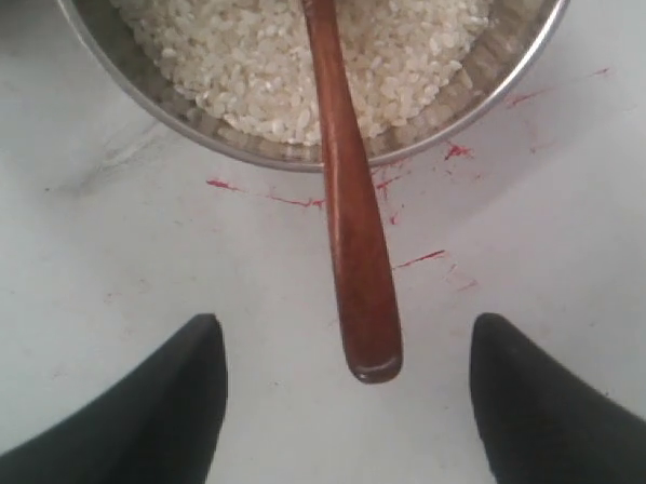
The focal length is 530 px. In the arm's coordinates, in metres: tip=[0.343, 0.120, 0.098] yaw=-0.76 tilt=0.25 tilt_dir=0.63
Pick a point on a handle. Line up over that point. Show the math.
Handle: at (357, 239)
Going straight down, the gripper lands at: (337, 350)
Error right in the picture ≈ 0.005 m
Error up in the picture ≈ 0.028 m
Picture right, in the arm's axes = (cos(yaw), sin(yaw)) = (cos(-0.76), sin(-0.76)) = (0.725, -0.689)
Picture up, in the arm's axes = (-sin(yaw), cos(yaw)) = (0.689, 0.725)
Move = error right * picture right + error up * picture up = 0.005 * (0.725, -0.689) + 0.028 * (0.689, 0.725) = (0.023, 0.017) m
Goal = tip + move = (0.343, 0.120) + (0.023, 0.017) = (0.366, 0.137) m
Length of the move = sqrt(0.023^2 + 0.017^2) = 0.029 m
Lined up to begin with (within 0.02 m)? 0.029 >= 0.02, so no
